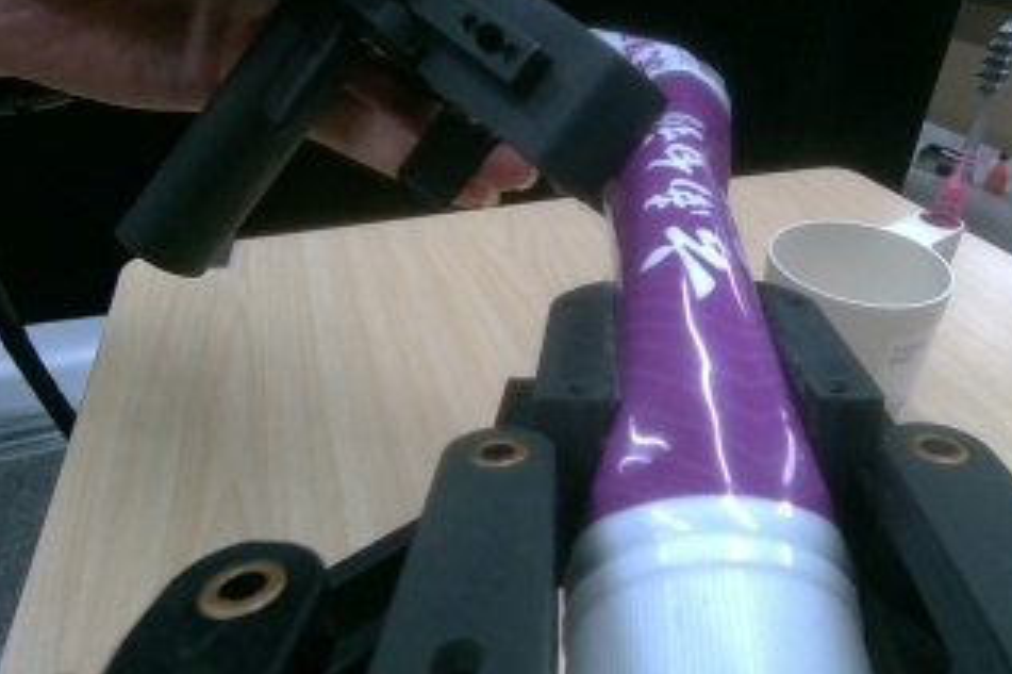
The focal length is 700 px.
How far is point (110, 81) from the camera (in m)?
0.19
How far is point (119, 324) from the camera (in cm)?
38.7
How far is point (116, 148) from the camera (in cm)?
118.7
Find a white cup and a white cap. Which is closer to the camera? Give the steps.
White cup: pixel (879, 282), depth ≈ 31.8 cm
White cap: pixel (694, 614), depth ≈ 5.5 cm
Depths: 5.5 < 31.8
Answer: white cap
